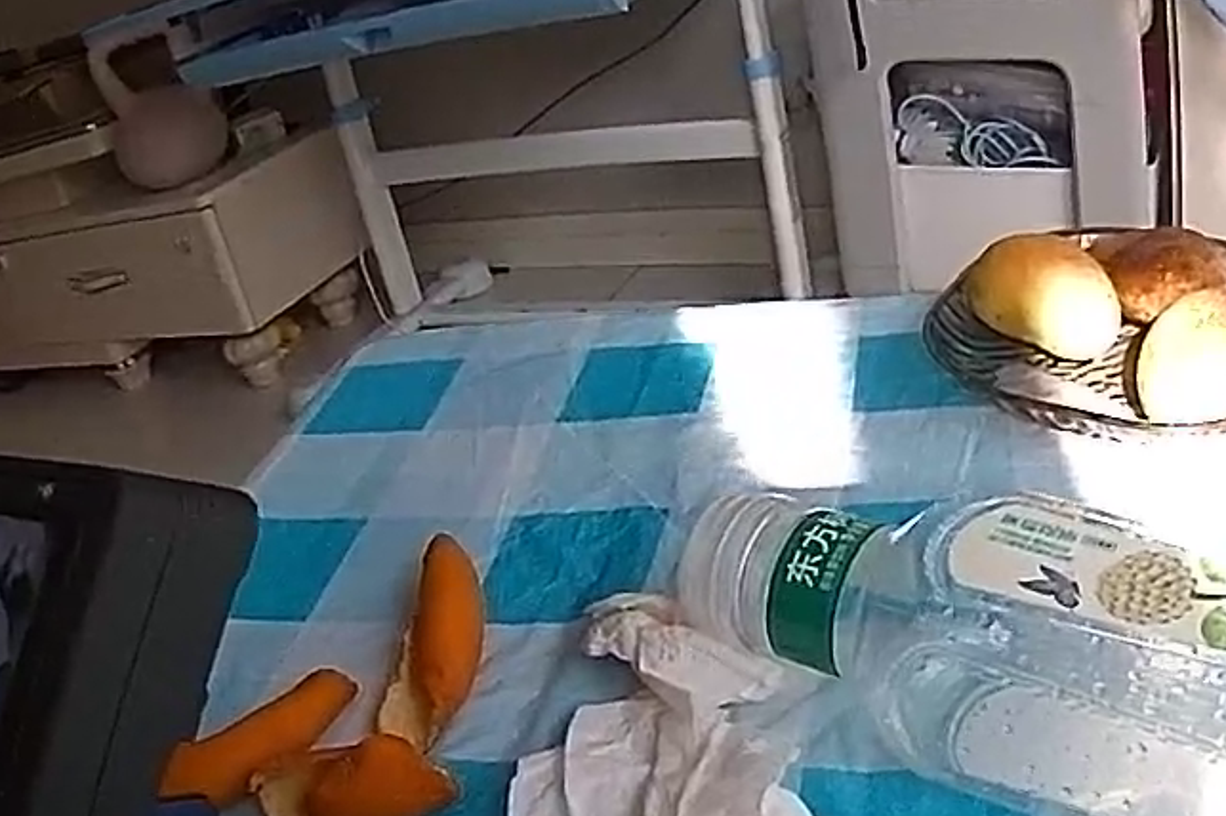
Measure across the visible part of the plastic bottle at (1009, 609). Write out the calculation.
Real span ≈ 6.4 cm
Opposite edges: (955, 776), (1045, 498)
Apparent span = √((1045 − 955)² + (776 − 498)²) = 292 px
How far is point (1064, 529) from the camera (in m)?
0.241
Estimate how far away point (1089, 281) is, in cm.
38.7
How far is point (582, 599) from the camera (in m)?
0.347
